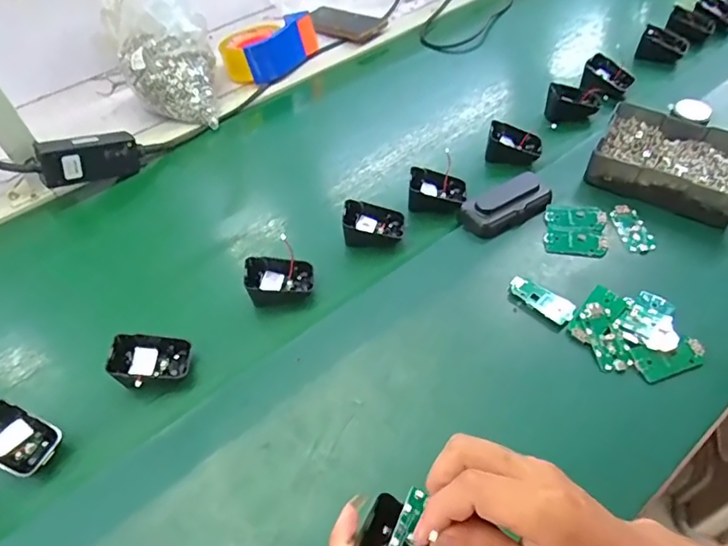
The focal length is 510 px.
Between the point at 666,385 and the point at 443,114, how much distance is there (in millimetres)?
464

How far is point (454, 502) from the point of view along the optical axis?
25.4cm

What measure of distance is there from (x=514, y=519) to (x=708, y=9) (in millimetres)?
962

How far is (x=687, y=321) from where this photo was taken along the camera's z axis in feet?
1.553

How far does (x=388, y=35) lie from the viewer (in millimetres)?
916

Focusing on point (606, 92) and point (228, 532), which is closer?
point (228, 532)

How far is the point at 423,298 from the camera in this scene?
1.719 feet

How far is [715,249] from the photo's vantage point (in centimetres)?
54.9

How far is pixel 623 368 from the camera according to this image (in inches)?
17.87

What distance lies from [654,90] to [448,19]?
0.378 metres

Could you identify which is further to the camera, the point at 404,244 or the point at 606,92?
the point at 606,92

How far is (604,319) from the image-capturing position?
476mm

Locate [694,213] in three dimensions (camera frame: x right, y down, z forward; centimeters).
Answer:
(36.7, -6.6, 56.3)

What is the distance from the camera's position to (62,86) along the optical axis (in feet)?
2.920

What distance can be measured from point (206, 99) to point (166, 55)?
7.9cm

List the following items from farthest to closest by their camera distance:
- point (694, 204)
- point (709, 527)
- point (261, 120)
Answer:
1. point (709, 527)
2. point (261, 120)
3. point (694, 204)

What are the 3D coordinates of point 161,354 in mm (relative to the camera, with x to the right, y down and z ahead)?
(-193, 78, 483)

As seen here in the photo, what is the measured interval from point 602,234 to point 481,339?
190 millimetres

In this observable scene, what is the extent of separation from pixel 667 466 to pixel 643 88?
1.986ft

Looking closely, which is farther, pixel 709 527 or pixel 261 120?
pixel 709 527

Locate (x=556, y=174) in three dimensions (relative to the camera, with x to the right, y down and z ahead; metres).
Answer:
(0.254, -0.130, 0.667)

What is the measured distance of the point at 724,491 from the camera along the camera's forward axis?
911 mm

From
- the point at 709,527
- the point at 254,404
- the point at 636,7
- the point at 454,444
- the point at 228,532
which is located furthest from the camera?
the point at 636,7
